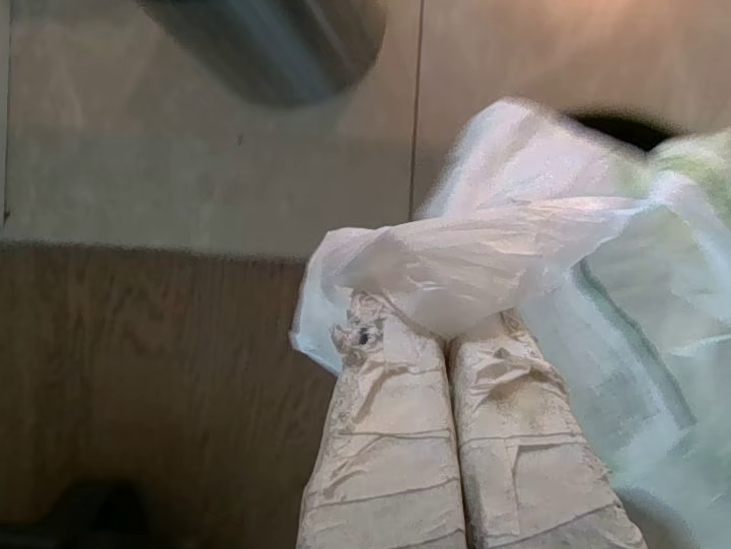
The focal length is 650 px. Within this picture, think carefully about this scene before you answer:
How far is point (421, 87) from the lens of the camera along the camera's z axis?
799 millimetres

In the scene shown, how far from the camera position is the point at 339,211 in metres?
0.809

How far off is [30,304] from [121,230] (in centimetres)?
15.8

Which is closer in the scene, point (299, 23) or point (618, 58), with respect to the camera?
point (299, 23)

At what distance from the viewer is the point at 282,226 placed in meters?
0.818

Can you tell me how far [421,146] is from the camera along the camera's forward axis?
0.799m

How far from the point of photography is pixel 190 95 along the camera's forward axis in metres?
0.835

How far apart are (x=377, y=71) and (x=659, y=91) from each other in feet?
1.092

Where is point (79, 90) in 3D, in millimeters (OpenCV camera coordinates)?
(-367, -235, 853)

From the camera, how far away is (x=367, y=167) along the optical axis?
80.6 centimetres

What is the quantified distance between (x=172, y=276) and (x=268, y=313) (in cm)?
13.2

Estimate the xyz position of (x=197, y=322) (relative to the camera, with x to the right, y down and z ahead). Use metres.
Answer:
(-0.214, 0.061, 0.833)

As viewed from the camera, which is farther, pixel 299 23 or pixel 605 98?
pixel 605 98

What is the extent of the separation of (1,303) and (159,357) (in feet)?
0.749

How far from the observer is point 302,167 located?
2.675 feet

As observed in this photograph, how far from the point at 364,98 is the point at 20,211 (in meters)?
0.470

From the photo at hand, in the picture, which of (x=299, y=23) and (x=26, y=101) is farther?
(x=26, y=101)

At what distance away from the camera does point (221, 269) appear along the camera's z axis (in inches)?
32.60

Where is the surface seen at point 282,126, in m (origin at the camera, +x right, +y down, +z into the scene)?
(-0.103, -0.182, 0.819)

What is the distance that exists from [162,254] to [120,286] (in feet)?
0.233

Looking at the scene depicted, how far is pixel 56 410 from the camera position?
861 mm
